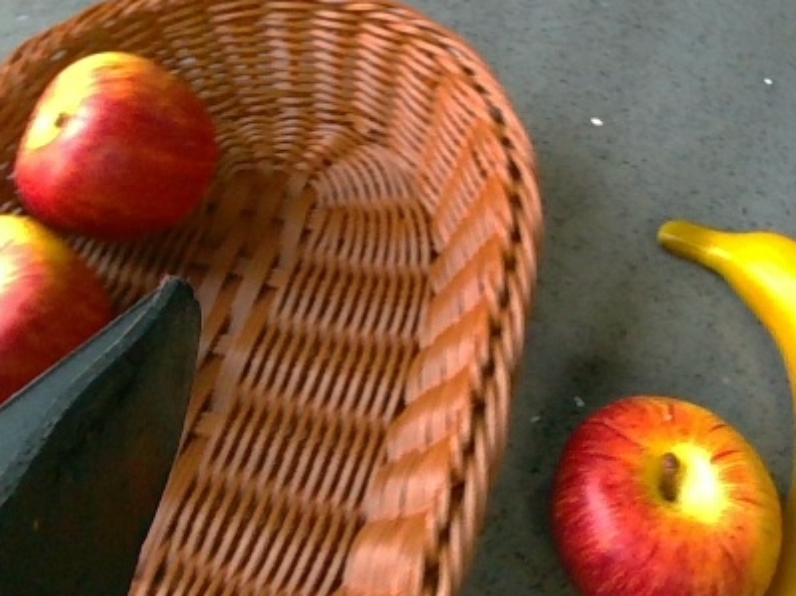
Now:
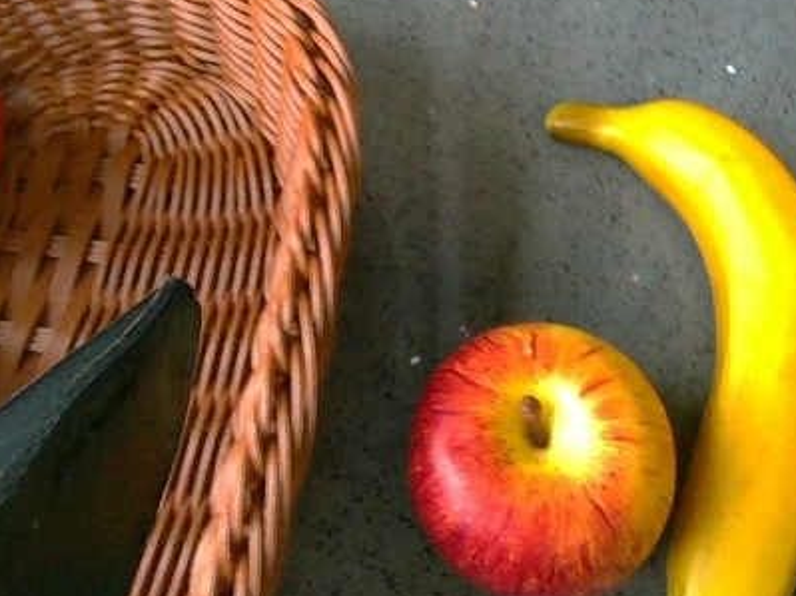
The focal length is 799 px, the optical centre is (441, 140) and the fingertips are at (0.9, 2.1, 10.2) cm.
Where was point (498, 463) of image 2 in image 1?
[646, 503]
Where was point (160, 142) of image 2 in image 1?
[333, 193]
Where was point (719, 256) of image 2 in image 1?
out of view
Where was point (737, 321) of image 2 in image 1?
out of view
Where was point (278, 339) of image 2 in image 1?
[476, 371]
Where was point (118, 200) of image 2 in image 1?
[296, 237]
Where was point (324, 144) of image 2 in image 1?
[514, 217]
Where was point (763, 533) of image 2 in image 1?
out of view
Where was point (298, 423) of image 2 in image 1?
[492, 441]
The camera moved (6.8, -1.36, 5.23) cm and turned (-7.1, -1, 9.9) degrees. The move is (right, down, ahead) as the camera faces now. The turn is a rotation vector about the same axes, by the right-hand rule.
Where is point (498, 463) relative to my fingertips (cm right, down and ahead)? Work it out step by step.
Same point in image 1: (646, 503)
Lens distortion: small
Without the rotation = (646, 503) rotated by (7.1, 1, -9.9) degrees = (700, 352)
Parallax in x = 700 - 498 = 202 px
Pixels from centre = 700 - 441 = 259 px
Depth = (focal length · move right - pixels from centre · move ahead) / parallax = (799 · 6.8 - 259 · 5.23) / 202 = (5433.2 - 1354.57) / 202 = 4078.63 / 202 = 20.2 cm
Right of the camera = (x - centre x) · depth / focal length = (498 - 441) · 20.2 / 799 = 1.4 cm
Down from the camera = (y - centre y) · depth / focal length = (463 - 140) · 20.2 / 799 = 8.2 cm
From the fingertips = (right, down, depth) - fingertips = (1.4, 8.2, 20.2) - (0.9, 2.1, 10.2) = (0.5, 6.1, 10.0) cm
Between the fingers? no
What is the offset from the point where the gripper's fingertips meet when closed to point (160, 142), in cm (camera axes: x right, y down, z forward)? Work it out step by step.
Same point in image 1: (333, 193)
Lens distortion: small
Without the rotation = (333, 193) rotated by (7.1, 1, -9.9) degrees = (349, 111)
Parallax in x = 349 - 160 = 189 px
Pixels from centre = 349 - 441 = -92 px
Depth = (focal length · move right - pixels from centre · move ahead) / parallax = (799 · 6.8 - (-92) · 5.23) / 189 = (5433.2 - (-481.16)) / 189 = 5914.36 / 189 = 31.3 cm
Right of the camera = (x - centre x) · depth / focal length = (160 - 441) · 31.3 / 799 = -11.0 cm
Down from the camera = (y - centre y) · depth / focal length = (142 - 140) · 31.3 / 799 = 0.1 cm
From the fingertips = (right, down, depth) - fingertips = (-11.0, 0.1, 31.3) - (0.9, 2.1, 10.2) = (-11.9, -2.0, 21.1) cm
Between the fingers? no
